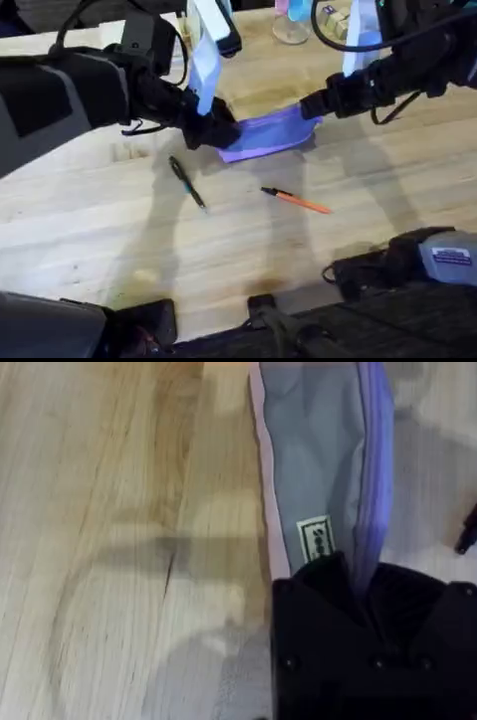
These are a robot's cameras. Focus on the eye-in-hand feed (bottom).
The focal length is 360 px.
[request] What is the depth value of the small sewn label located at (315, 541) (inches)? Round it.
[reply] 8 inches
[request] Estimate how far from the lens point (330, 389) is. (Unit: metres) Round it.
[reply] 0.21 metres
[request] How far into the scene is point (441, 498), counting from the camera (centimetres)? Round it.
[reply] 27 centimetres
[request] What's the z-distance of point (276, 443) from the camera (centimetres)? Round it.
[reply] 23 centimetres
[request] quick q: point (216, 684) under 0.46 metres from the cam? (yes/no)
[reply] yes
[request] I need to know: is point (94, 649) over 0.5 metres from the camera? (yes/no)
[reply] no
